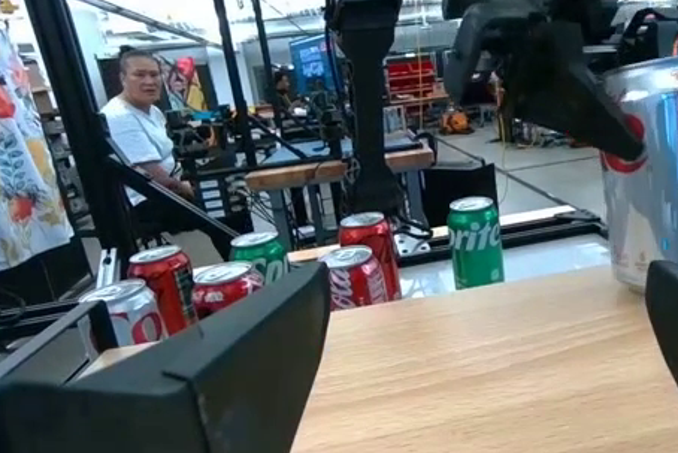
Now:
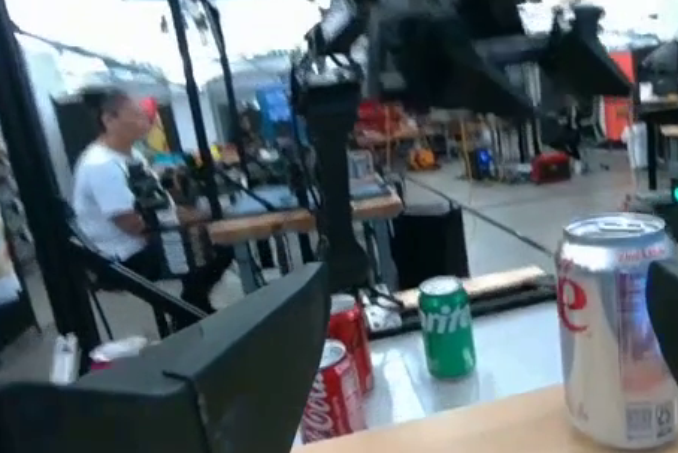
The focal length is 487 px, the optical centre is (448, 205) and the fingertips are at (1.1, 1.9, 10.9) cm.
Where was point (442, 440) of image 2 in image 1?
[469, 308]
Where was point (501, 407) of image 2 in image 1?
[530, 282]
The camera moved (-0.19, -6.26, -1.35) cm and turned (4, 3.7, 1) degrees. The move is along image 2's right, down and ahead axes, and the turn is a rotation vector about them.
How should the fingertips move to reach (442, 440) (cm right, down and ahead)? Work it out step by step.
Match in image 1: (469, 308)
Lens distortion: small
Corrected for the turn = (469, 308) rotated by (-4, -3.7, -1) degrees = (440, 344)
Disparity in y = 344 - 440 = -96 px
Pixels from centre = 344 - 205 = 139 px
Depth = (focal length * move down - pixels from centre * move ahead) / disparity = (487 * (-6.26) - 139 * (-1.35)) / (-96) = (-3048.62 - (-187.65)) / (-96) = -2860.97 / (-96) = 29.8 cm
Right of the camera = (x - centre x) * depth / focal length = (442 - 448) * 29.8 / 487 = -0.4 cm
Down from the camera = (y - centre y) * depth / focal length = (440 - 205) * 29.8 / 487 = 14.4 cm
Offset = (right, down, depth) - fingertips = (-0.4, 14.4, 29.8) - (1.1, 1.9, 10.9) = (-1.5, 12.5, 18.9) cm
Is that point where the fingertips would close? no
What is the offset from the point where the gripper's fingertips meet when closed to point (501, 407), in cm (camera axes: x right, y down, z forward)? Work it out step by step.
Match in image 1: (530, 282)
Lens distortion: small
Corrected for the turn = (530, 282) rotated by (-4, -3.7, -1) degrees = (500, 315)
Disparity in y = 315 - 407 = -92 px
Pixels from centre = 315 - 205 = 110 px
Depth = (focal length * move down - pixels from centre * move ahead) / disparity = (487 * (-6.26) - 110 * (-1.35)) / (-92) = (-3048.62 - (-148.5)) / (-92) = -2900.12 / (-92) = 31.5 cm
Right of the camera = (x - centre x) * depth / focal length = (501 - 448) * 31.5 / 487 = 3.4 cm
Down from the camera = (y - centre y) * depth / focal length = (407 - 205) * 31.5 / 487 = 13.1 cm
Offset = (right, down, depth) - fingertips = (3.4, 13.1, 31.5) - (1.1, 1.9, 10.9) = (2.3, 11.2, 20.6) cm
Is that point where the fingertips would close? no
